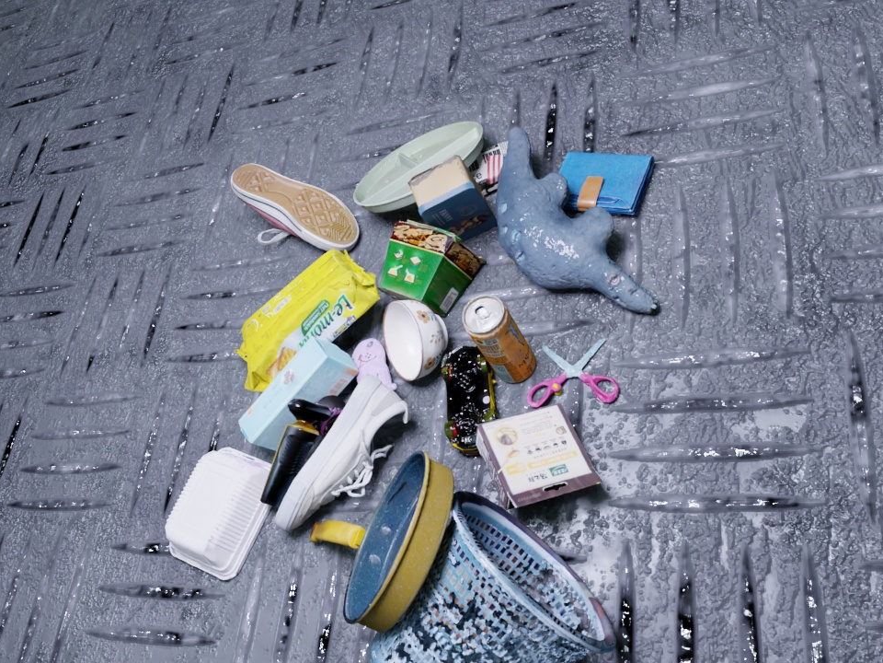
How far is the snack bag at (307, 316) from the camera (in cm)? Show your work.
Opposite edges: (244, 385), (374, 276)
True size across the view ~ 25.5 cm
Apparent size = sqrt((374 - 244)**2 + (385 - 276)**2) = 170 px
Focal length ~ 840 px
Distance from the camera = focal length * true size / apparent size = 840 * 25.5 / 170 = 126.0 cm
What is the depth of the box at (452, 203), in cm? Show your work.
Opposite edges: (431, 167), (469, 239)
True size across the view ~ 11.7 cm
Apparent size = sqrt((469 - 431)**2 + (239 - 167)**2) = 81 px
Distance from the camera = focal length * true size / apparent size = 840 * 11.7 / 81 = 121.3 cm
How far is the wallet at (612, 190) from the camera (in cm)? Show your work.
Opposite edges: (558, 172), (650, 176)
True size across the view ~ 13.2 cm
Apparent size = sqrt((650 - 558)**2 + (176 - 172)**2) = 92 px
Distance from the camera = focal length * true size / apparent size = 840 * 13.2 / 92 = 120.5 cm
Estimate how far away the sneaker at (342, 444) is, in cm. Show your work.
Opposite edges: (385, 385), (285, 531)
True size across the view ~ 23.8 cm
Apparent size = sqrt((385 - 285)**2 + (531 - 385)**2) = 177 px
Distance from the camera = focal length * true size / apparent size = 840 * 23.8 / 177 = 112.9 cm
